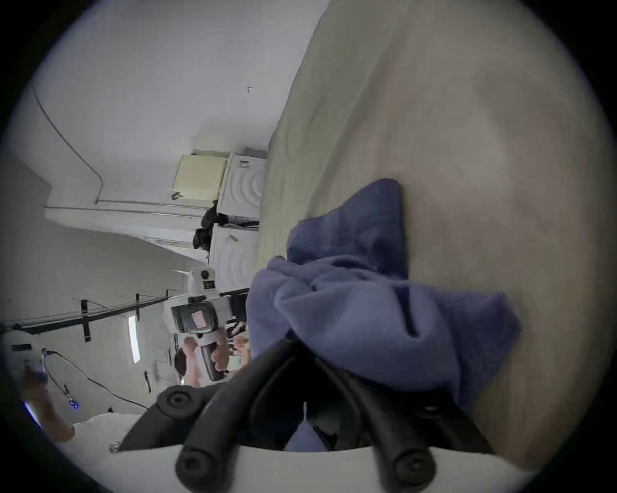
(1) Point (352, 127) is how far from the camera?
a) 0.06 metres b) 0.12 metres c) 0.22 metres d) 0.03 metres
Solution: b
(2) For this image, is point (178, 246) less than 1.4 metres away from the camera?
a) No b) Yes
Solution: a
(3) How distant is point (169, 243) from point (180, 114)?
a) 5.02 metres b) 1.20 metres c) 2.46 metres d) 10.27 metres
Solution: c
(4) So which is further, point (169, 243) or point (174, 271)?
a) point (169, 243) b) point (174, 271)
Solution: b
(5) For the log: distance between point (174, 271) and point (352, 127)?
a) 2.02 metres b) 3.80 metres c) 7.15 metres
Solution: c
